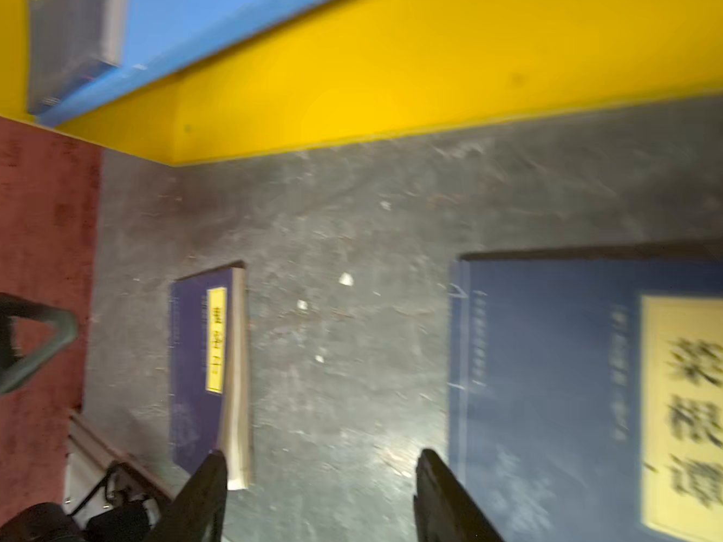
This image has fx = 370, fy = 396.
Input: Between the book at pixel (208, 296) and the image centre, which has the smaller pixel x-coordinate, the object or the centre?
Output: the object
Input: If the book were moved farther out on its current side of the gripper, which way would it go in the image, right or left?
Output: left
